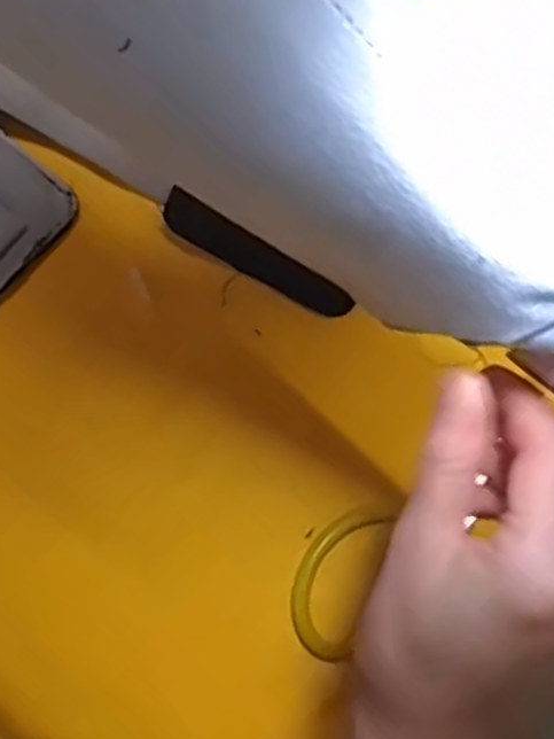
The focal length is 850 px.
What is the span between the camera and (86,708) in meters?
0.46

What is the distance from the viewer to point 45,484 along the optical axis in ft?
1.61

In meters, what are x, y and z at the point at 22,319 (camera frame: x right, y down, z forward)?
(-0.151, -0.029, 0.490)

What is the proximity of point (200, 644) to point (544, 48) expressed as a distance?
0.36 meters

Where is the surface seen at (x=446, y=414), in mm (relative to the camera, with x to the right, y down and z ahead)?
(54, 15, 283)

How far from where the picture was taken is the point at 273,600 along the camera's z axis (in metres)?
0.48

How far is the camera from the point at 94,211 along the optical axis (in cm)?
50.2

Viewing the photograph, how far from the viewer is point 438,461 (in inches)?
11.23

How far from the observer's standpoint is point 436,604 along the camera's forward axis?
279 millimetres

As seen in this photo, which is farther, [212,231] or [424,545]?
[212,231]

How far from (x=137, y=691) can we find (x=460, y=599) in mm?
260

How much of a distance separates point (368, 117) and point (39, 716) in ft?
1.26

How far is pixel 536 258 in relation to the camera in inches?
9.58

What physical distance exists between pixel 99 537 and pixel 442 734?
262 millimetres

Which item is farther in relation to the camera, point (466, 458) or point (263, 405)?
point (263, 405)

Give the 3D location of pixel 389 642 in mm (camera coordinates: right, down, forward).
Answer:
(37, 91, 288)

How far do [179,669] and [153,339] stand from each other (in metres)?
0.19

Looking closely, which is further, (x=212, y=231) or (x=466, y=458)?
(x=212, y=231)

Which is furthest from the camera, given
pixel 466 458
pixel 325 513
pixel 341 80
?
pixel 325 513

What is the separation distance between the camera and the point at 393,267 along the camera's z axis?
264mm

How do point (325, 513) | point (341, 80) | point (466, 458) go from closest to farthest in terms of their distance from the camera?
point (341, 80)
point (466, 458)
point (325, 513)

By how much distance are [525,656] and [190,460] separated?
0.873ft

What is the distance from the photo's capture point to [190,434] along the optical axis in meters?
0.50
